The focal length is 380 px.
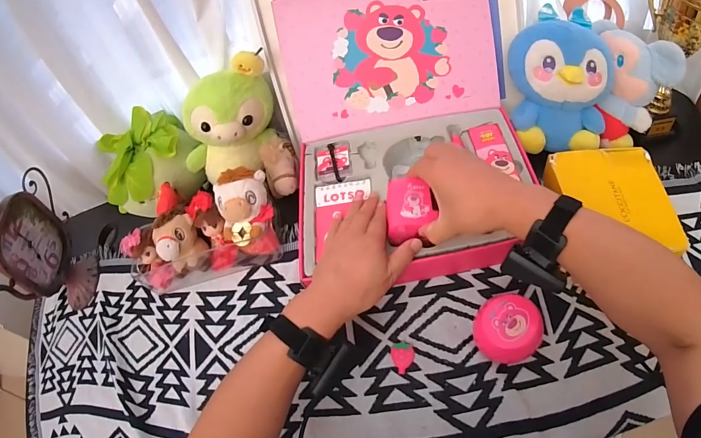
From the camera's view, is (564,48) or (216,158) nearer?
(564,48)

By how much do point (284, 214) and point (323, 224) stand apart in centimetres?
11.2

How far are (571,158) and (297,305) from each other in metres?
0.398

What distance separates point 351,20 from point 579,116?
0.367 m

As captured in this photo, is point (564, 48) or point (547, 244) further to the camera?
point (564, 48)

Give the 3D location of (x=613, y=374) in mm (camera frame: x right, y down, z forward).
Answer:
(311, 193, 346)

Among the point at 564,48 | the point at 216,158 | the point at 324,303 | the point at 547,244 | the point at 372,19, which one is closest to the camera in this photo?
the point at 547,244

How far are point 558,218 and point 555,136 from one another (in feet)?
0.870

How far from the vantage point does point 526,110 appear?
1.617 feet

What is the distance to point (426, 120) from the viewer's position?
55.1 cm

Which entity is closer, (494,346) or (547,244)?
(547,244)

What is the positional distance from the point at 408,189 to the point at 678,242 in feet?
1.200

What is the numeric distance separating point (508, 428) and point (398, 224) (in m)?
0.273

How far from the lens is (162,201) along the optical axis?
0.532 meters

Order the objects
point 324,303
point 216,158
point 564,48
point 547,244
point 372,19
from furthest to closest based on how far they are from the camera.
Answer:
point 216,158 → point 372,19 → point 564,48 → point 324,303 → point 547,244

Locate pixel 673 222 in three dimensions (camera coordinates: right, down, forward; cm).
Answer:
(42.1, 0.2, 36.1)

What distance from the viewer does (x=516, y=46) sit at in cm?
45.5

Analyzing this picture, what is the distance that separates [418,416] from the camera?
0.392 metres

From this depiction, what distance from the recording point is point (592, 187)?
42.0 cm

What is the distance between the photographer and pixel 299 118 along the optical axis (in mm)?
572

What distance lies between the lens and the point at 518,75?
476mm

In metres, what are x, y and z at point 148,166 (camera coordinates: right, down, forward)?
(-0.322, -0.081, 0.527)

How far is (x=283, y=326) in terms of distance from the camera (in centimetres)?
37.0
